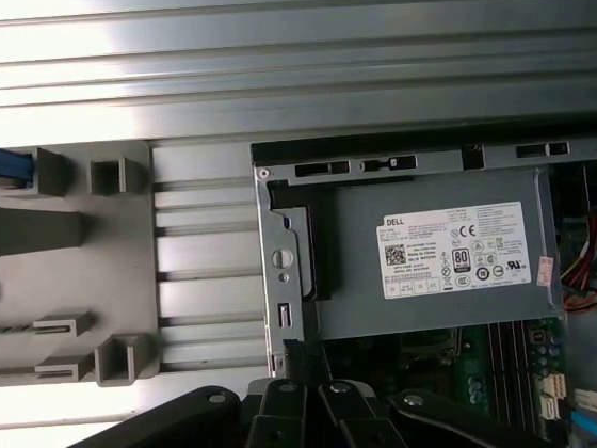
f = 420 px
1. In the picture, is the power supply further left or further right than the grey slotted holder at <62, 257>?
Right.
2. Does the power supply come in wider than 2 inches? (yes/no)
Yes.
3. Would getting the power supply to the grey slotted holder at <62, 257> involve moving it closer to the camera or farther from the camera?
Farther.
